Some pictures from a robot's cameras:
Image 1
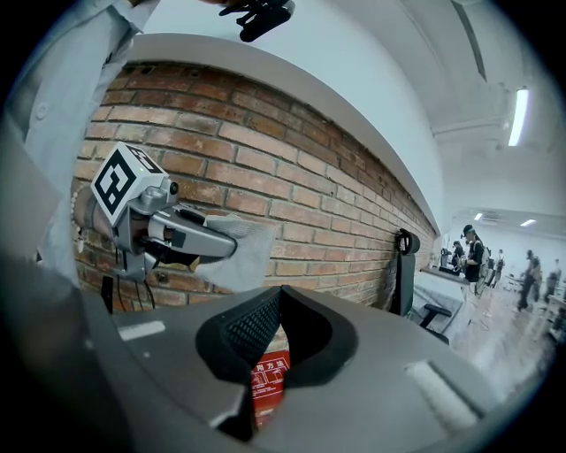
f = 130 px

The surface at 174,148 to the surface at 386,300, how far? about 1555 millimetres
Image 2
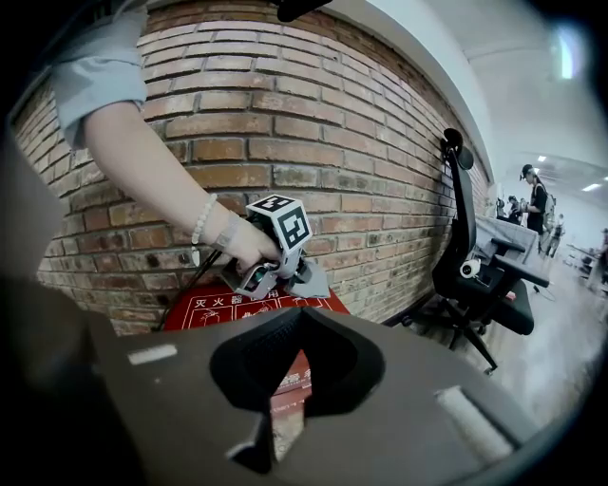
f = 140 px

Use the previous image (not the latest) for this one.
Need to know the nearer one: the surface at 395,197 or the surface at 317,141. the surface at 317,141
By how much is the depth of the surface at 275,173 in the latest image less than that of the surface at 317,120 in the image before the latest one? 110 millimetres
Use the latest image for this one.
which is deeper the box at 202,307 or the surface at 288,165 the surface at 288,165
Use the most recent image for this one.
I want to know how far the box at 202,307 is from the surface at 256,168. about 313 millimetres
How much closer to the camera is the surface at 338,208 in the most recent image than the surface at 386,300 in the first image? 484 millimetres
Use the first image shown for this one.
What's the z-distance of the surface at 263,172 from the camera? about 359 millimetres
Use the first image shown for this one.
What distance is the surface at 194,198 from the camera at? about 289 millimetres
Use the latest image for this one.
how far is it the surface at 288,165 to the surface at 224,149 about 145 millimetres
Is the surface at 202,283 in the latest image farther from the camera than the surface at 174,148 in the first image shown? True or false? true
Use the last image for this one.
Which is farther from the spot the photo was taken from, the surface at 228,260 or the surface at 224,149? the surface at 228,260
